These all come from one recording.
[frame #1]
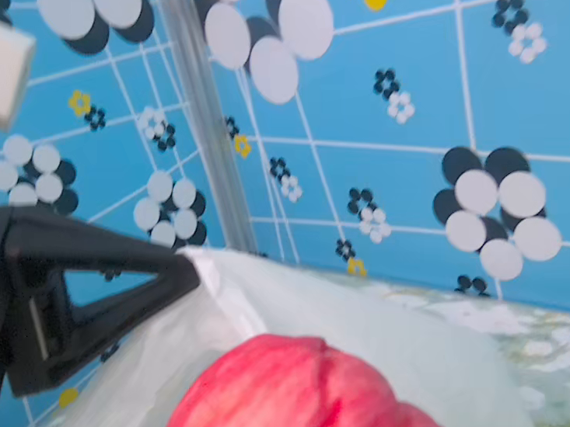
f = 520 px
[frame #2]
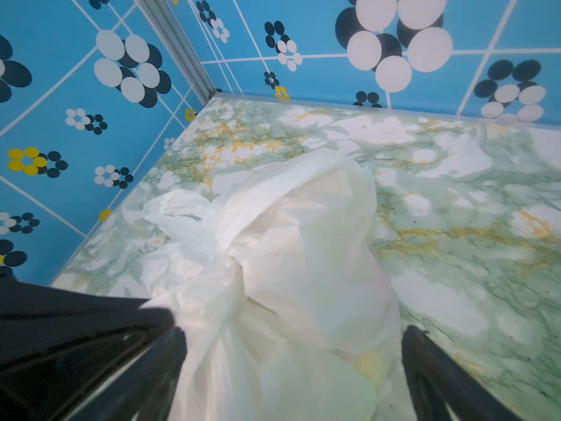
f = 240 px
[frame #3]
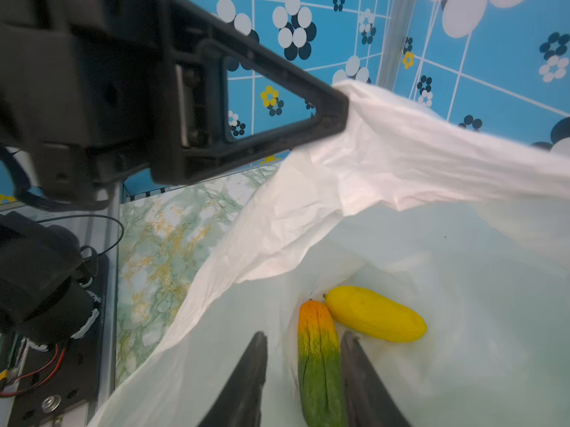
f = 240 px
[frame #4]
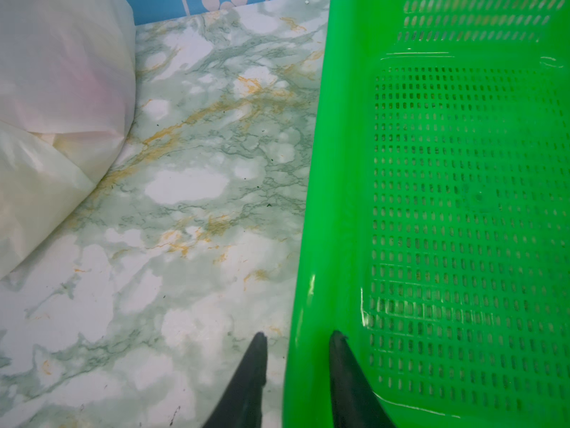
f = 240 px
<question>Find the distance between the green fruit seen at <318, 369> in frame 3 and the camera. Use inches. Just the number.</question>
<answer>9.9</answer>
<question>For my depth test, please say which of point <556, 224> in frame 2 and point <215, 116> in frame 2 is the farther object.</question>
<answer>point <215, 116> in frame 2</answer>
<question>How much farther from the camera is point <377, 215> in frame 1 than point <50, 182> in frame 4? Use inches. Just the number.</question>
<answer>21.7</answer>
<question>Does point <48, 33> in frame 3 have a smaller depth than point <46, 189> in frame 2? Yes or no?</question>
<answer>yes</answer>
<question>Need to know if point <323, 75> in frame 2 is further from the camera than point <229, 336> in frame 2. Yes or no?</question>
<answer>yes</answer>
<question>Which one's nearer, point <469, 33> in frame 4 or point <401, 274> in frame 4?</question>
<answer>point <401, 274> in frame 4</answer>
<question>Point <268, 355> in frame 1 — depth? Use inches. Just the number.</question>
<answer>3.1</answer>
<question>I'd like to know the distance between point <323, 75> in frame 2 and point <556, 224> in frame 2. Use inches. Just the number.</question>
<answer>14.9</answer>
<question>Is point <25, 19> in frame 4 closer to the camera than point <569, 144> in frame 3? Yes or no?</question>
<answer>yes</answer>
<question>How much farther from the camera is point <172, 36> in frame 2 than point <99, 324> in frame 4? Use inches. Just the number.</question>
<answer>12.4</answer>
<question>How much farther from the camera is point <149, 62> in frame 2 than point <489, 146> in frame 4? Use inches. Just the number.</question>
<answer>12.8</answer>
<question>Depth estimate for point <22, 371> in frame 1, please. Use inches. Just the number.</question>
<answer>8.6</answer>
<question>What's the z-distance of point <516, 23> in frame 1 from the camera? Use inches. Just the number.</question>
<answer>21.9</answer>
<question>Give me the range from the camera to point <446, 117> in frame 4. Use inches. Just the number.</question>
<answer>8.5</answer>
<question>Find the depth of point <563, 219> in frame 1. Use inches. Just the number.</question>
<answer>23.5</answer>
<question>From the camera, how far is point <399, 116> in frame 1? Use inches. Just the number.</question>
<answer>27.0</answer>
